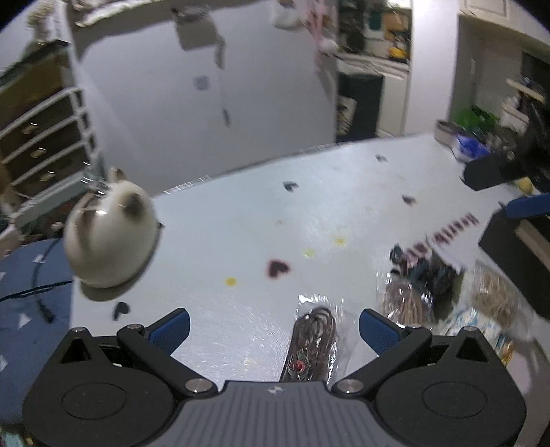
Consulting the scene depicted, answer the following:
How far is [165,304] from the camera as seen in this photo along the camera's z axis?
29.3cm

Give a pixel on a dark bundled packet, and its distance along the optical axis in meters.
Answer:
(422, 279), 0.248 meters

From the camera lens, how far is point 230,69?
0.83 metres

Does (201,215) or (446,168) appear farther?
(446,168)

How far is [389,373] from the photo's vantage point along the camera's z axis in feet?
0.21

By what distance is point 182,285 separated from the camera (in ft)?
1.02

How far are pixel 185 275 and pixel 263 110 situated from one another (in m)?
0.95

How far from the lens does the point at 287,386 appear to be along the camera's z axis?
6.1 cm

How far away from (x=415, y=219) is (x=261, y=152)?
90.9 cm

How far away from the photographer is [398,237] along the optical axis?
35.7 centimetres

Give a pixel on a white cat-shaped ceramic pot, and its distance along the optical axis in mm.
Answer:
[106,237], 266 mm

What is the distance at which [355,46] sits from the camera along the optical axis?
2157mm

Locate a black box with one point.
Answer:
(515,247)

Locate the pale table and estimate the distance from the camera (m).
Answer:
(241, 219), 0.397 m

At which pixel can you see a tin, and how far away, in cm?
(444, 134), 60.8 cm

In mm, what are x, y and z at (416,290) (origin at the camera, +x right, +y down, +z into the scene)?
(155, 43, 248)

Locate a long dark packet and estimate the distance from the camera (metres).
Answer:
(311,340), 0.243 metres

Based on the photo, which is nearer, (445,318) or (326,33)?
(445,318)

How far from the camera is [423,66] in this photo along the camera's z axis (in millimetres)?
1343

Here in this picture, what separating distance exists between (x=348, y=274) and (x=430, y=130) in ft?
6.59

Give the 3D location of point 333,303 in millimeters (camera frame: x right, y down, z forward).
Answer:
(68, 61, 287)

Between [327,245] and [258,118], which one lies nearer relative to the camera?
[327,245]

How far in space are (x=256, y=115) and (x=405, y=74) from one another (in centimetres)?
155.9
